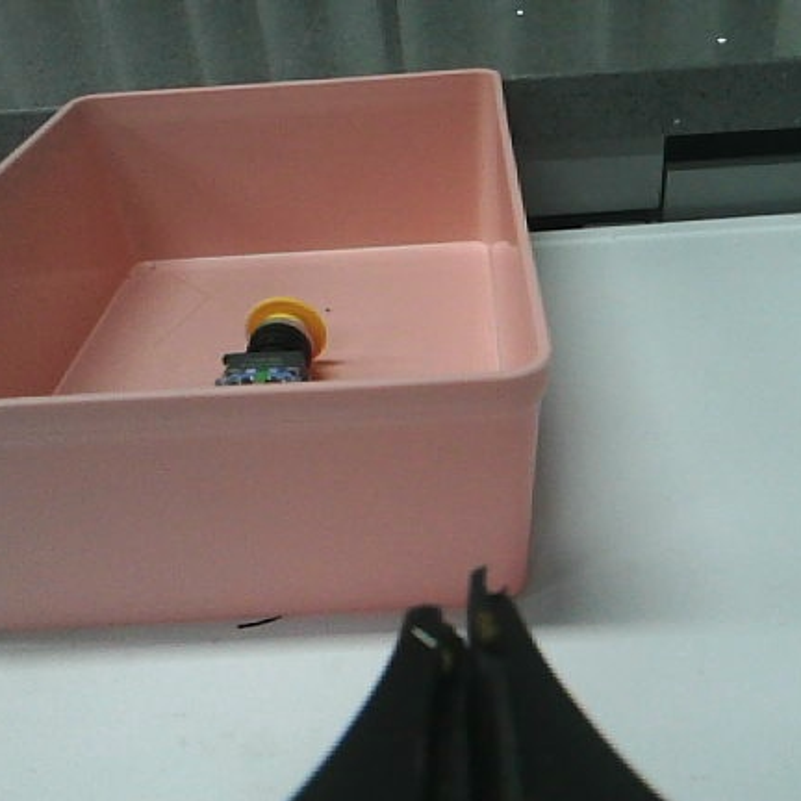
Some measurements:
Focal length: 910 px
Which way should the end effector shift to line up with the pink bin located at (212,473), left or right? left
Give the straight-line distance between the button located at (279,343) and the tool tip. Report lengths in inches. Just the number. 12
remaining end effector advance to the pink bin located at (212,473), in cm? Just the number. 15
